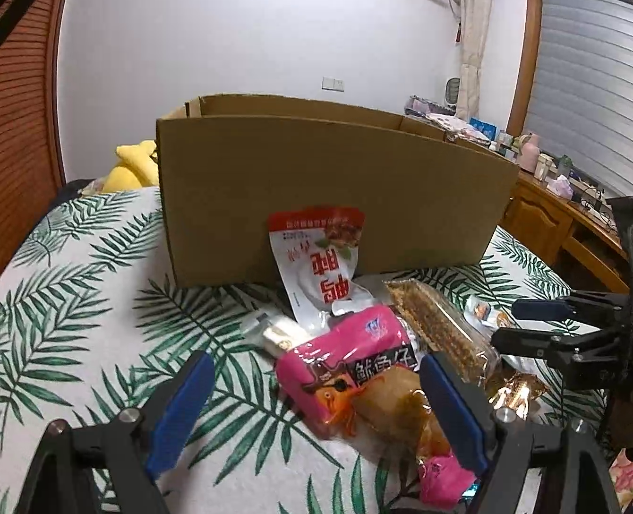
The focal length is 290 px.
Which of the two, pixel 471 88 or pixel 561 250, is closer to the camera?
pixel 561 250

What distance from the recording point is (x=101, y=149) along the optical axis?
1504 millimetres

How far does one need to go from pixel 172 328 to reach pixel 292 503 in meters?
0.129

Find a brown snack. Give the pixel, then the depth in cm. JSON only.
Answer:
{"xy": [391, 401], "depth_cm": 11.9}

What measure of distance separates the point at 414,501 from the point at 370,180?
7.67 inches

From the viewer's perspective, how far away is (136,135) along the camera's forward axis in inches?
61.83

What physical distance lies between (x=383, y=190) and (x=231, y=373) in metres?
0.157

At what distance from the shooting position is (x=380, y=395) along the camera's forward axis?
0.405 ft

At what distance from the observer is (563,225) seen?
0.966 meters

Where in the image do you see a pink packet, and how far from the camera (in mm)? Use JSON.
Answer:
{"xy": [349, 364], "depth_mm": 142}

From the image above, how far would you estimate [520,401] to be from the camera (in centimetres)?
13.0

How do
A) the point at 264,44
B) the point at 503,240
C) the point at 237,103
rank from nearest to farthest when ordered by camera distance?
the point at 237,103 → the point at 503,240 → the point at 264,44

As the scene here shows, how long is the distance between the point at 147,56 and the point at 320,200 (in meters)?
1.994

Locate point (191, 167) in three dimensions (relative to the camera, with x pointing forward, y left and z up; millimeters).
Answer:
(152, 72, 53)

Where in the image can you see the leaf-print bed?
(62, 321)

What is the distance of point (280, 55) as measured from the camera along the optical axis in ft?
5.233

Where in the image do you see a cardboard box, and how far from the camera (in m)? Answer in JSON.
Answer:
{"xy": [321, 189], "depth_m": 0.185}

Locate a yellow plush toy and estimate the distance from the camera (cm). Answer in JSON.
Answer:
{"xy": [132, 170], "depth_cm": 70.6}

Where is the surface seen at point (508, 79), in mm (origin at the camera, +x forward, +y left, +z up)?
(1413, -1338, 1283)

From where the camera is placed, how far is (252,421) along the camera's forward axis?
12.8cm

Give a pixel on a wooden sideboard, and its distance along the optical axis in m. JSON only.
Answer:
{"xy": [557, 217], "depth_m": 0.994}

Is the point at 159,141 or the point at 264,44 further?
the point at 264,44

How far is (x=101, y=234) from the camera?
24.8 centimetres
